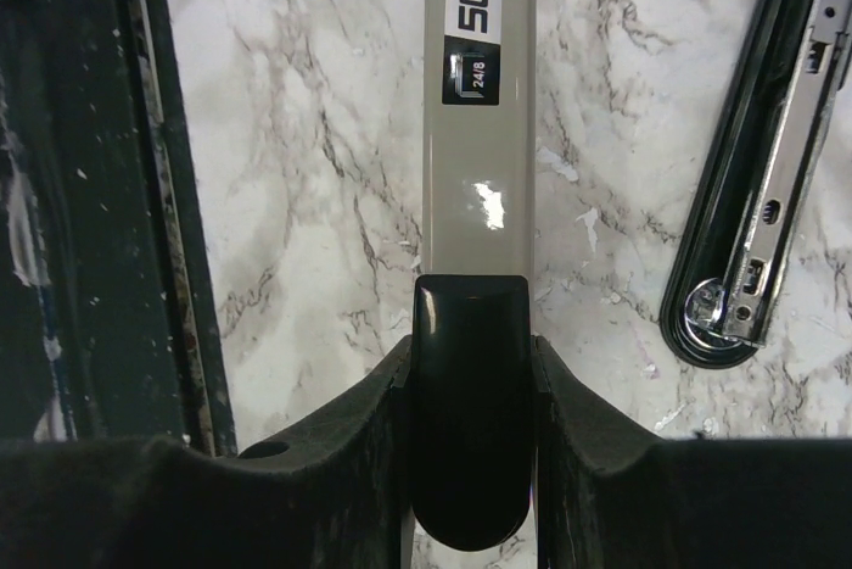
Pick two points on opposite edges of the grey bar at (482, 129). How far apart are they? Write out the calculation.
Physical span ≈ 2.6 cm
Edge pixels: (424, 129), (534, 130)
Span in pixels = √((534 − 424)² + (130 − 129)²) = 110 px
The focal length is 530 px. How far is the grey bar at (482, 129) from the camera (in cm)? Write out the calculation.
Distance from the camera = focal length × physical span ÷ span in pixels = 530 × 2.6 ÷ 110 = 12.5 cm
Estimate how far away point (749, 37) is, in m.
0.21
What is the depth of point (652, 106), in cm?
21.5
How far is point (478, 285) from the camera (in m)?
0.12
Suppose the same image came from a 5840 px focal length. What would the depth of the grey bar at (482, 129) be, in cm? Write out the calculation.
Distance from the camera = focal length × physical span ÷ span in pixels = 5840 × 2.6 ÷ 110 = 138.0 cm
